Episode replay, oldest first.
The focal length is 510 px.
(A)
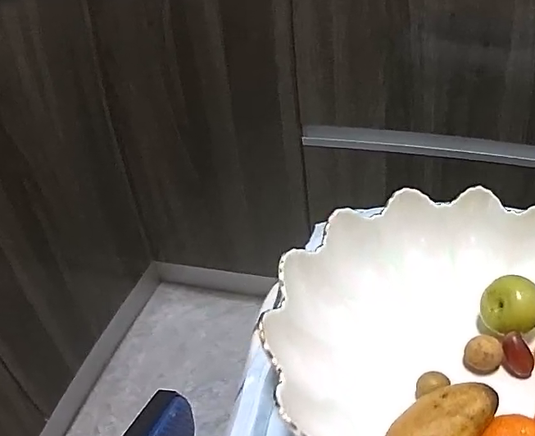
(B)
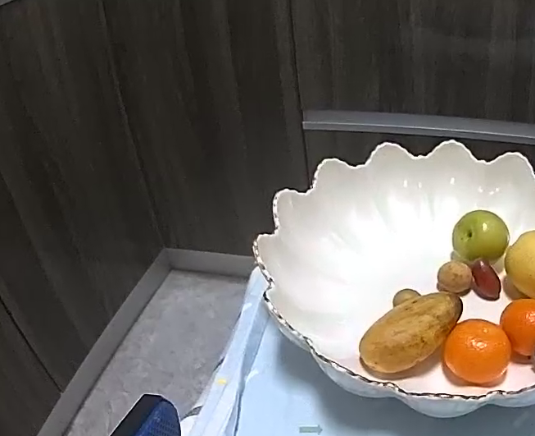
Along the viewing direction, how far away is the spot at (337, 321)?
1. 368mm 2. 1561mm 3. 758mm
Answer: 1
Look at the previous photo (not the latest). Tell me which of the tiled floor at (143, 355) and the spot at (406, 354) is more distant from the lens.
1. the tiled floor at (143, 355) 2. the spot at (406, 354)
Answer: 1
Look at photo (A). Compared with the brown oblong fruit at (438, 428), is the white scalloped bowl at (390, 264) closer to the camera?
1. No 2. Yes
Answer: 1
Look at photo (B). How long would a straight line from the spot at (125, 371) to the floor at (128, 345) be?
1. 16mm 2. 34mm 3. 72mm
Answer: 3
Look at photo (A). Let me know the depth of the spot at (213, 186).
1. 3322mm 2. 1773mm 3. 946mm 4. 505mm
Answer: 3
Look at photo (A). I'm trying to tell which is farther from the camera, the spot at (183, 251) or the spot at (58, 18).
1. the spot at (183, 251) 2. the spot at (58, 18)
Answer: 1
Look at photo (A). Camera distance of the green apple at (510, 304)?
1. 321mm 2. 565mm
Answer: 1
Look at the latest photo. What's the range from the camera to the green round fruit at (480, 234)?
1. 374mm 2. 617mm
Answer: 1
